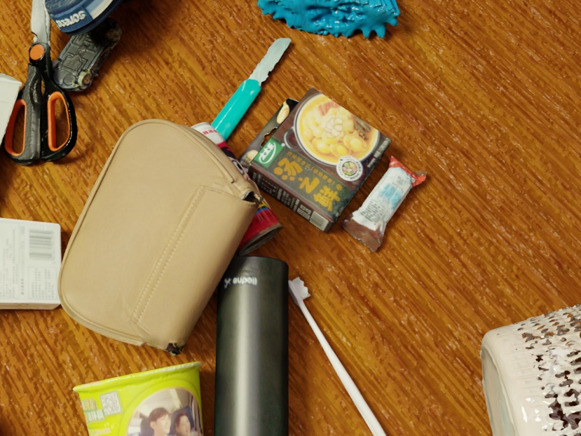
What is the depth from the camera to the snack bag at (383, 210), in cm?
65.8
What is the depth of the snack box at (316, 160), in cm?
67.3
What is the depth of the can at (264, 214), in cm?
64.9
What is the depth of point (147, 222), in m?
0.55
